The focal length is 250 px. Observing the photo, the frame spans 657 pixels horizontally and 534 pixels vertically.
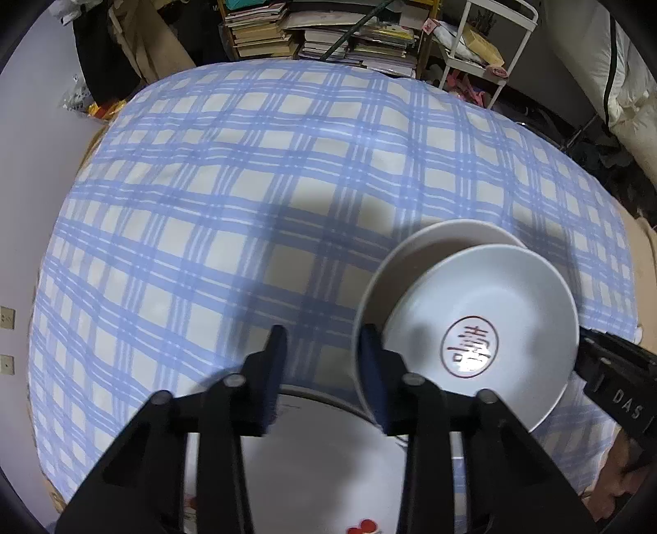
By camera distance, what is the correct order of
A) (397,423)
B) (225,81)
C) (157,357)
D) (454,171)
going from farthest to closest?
(225,81), (454,171), (157,357), (397,423)

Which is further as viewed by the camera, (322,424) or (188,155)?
(188,155)

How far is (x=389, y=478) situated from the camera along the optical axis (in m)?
0.122

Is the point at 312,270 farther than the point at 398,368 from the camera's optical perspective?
Yes

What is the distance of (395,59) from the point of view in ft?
2.101

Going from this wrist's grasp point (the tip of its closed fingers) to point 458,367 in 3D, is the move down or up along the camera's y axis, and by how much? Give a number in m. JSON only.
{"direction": "down", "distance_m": 0.024}

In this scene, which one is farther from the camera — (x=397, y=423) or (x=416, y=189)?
(x=416, y=189)

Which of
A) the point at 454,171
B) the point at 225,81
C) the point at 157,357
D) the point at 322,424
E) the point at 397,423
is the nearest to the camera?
the point at 397,423

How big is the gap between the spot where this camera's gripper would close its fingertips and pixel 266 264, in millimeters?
66

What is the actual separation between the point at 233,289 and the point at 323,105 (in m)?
0.191

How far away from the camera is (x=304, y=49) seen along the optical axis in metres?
0.642

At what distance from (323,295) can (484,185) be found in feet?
0.574

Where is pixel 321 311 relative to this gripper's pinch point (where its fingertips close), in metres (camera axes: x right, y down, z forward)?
(-0.002, -0.005, 0.032)

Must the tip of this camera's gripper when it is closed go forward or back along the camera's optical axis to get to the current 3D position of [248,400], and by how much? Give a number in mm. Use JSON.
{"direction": "back", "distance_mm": 59}

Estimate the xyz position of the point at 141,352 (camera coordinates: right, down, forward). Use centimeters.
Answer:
(-14.9, 7.0, 15.7)

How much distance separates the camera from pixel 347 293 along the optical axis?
0.166 m

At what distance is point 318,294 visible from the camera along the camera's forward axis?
16.5cm

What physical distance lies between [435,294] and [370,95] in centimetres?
21.5

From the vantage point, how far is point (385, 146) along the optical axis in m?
0.199

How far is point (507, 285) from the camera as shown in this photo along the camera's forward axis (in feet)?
0.368

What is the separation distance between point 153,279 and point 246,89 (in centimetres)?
22.4

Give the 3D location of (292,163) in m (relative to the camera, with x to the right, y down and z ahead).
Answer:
(-0.026, -0.083, 0.193)

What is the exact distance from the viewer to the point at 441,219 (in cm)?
18.2

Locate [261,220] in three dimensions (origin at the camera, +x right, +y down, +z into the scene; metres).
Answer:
(-0.047, -0.033, 0.178)

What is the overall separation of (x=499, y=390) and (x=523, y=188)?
0.654ft

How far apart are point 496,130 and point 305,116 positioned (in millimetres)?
217

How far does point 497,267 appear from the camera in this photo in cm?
10.7
